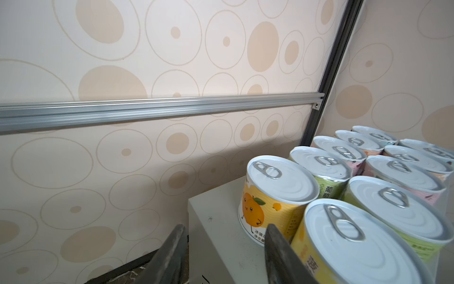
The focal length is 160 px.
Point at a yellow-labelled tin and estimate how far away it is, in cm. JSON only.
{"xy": [281, 186], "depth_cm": 16.0}
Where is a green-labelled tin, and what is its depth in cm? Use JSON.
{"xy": [390, 200], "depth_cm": 15.7}
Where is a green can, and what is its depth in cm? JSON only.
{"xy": [331, 173], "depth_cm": 19.1}
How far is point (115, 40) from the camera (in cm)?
26.1
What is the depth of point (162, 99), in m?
0.316
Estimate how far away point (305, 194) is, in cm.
15.4
